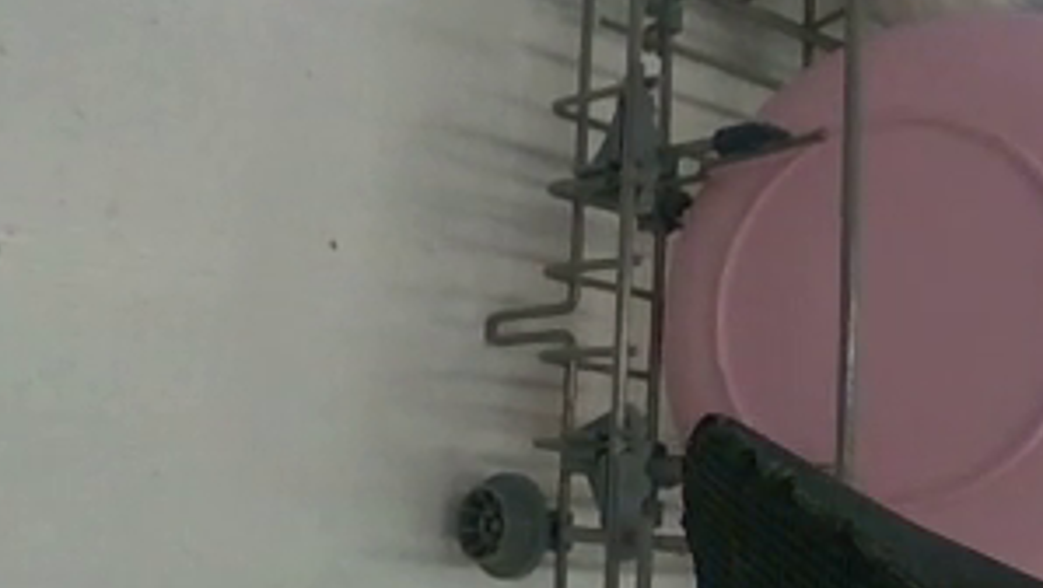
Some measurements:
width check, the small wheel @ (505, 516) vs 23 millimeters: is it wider Yes
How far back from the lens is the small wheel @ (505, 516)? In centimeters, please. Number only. 45.5
